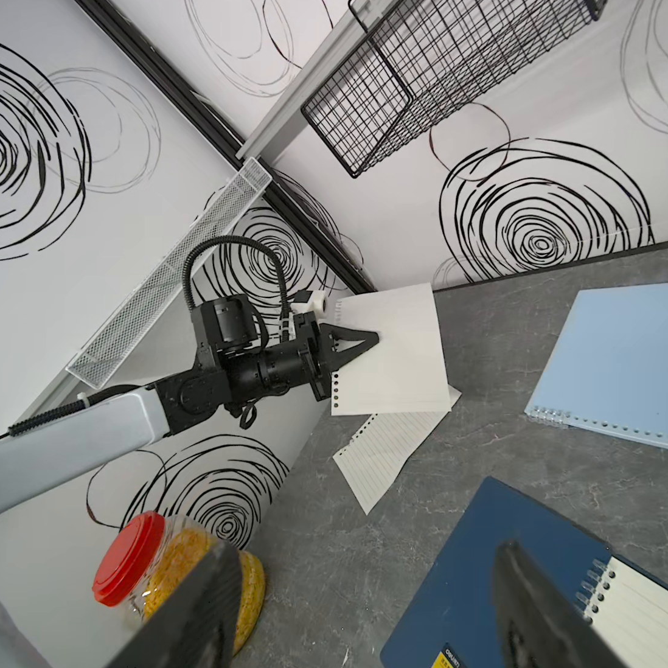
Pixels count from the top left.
The sideways correction needed to align the end effector with the blank page @ (x=395, y=356) is 0.03 meters right.
The approach-axis offset between the TCP and the blank page @ (x=395, y=356) is 0.39 meters.
